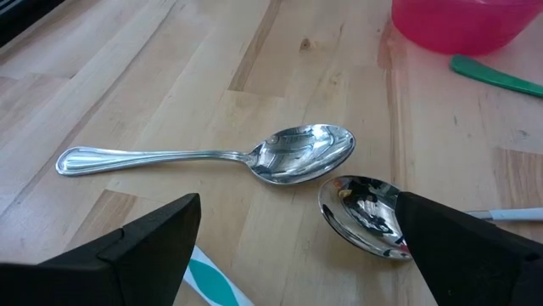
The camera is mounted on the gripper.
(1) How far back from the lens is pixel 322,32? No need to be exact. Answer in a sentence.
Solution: Relative to the camera, pixel 322,32 sits at a depth of 25 centimeters.
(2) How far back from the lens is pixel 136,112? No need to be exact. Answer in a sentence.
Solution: Relative to the camera, pixel 136,112 sits at a depth of 20 centimeters.
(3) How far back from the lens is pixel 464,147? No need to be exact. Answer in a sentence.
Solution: Relative to the camera, pixel 464,147 sits at a depth of 17 centimeters.
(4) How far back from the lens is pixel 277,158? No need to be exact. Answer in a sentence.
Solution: Relative to the camera, pixel 277,158 sits at a depth of 16 centimeters.
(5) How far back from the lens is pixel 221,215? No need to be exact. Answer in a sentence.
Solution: Relative to the camera, pixel 221,215 sits at a depth of 15 centimeters.
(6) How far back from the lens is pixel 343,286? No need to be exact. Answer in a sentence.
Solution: Relative to the camera, pixel 343,286 sits at a depth of 13 centimeters.
